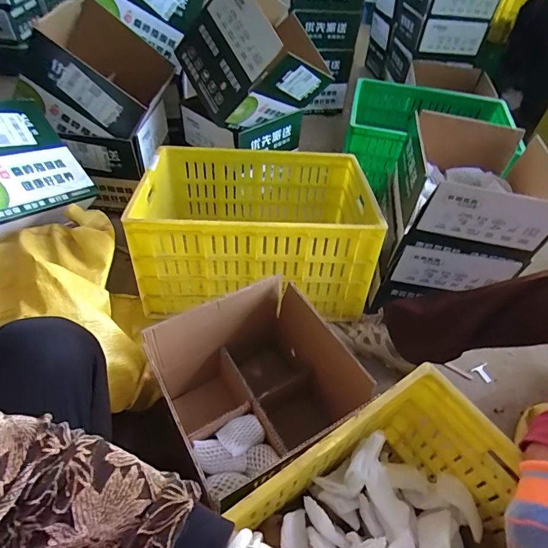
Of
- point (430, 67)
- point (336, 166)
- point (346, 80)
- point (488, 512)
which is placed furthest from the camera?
point (346, 80)

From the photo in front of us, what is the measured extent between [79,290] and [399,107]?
123.5cm

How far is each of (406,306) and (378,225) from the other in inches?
7.59

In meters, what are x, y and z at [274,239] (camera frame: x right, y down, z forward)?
(0.002, -0.066, 0.724)

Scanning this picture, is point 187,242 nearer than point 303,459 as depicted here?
No

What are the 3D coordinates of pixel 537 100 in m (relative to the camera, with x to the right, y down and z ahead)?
(1.087, -0.715, 1.579)

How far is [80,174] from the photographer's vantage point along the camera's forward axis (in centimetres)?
87.5

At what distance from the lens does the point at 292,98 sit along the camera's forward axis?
1047 millimetres

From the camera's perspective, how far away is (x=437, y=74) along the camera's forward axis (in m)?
1.492

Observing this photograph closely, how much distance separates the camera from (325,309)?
2.803 feet

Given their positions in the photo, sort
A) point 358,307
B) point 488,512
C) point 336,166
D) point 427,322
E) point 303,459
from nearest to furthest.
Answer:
point 303,459 < point 488,512 < point 427,322 < point 358,307 < point 336,166

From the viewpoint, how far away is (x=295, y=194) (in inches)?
40.58

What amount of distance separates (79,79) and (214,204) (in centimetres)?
40.7

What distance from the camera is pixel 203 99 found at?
1.003 m

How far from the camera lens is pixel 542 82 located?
5.026ft

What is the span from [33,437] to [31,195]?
2.101ft

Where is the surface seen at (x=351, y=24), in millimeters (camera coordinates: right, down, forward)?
(306, -986, 1513)

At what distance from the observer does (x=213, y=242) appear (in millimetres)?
722

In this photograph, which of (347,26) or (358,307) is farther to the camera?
(347,26)

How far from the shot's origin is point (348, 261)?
0.770m

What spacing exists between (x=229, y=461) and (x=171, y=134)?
1.003 meters

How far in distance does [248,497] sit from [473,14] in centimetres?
173.9

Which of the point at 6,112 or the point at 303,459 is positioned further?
the point at 6,112
